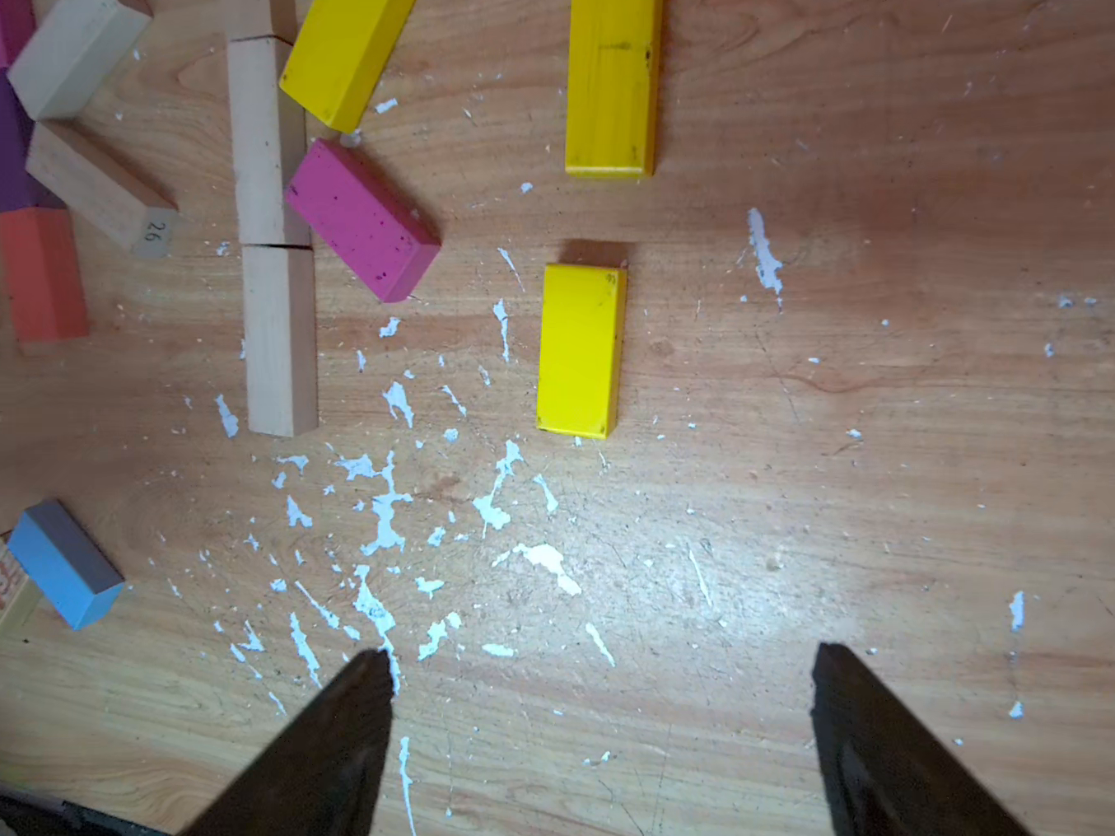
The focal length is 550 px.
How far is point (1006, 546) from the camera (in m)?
0.185
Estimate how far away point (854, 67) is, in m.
0.180
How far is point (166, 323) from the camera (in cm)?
27.2
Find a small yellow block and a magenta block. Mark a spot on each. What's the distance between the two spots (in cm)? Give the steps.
Small yellow block: at (585, 294), depth ≈ 19.8 cm
Magenta block: at (371, 232), depth ≈ 21.7 cm
Difference across the image ≈ 8.8 cm
Depth difference = 21.7 - 19.8 = 1.9 cm
Distance = sqrt(difference across the image^2 + depth difference^2) = sqrt(8.8^2 + 1.9^2) = 9.0 cm
